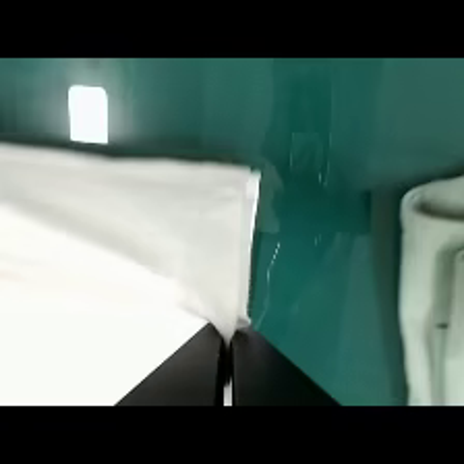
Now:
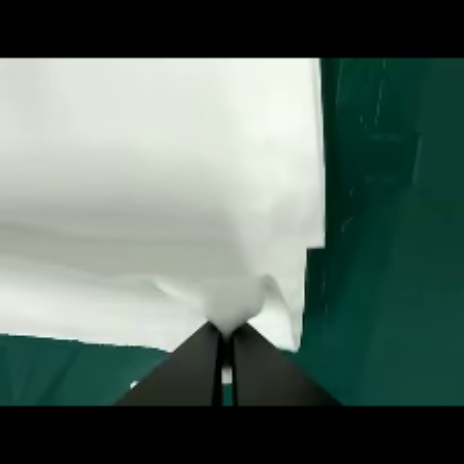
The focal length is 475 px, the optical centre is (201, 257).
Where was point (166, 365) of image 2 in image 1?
on the gripper
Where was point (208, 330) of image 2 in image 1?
on the gripper
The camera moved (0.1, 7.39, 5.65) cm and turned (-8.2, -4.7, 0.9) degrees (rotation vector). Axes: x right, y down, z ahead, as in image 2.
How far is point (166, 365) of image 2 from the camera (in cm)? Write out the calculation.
Match in image 1: it moves with the camera, so can't triangulate
Depth by eye ≈ 12.4 cm
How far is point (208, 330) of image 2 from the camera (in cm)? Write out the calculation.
Match in image 1: it moves with the camera, so can't triangulate
Depth by eye ≈ 15.2 cm
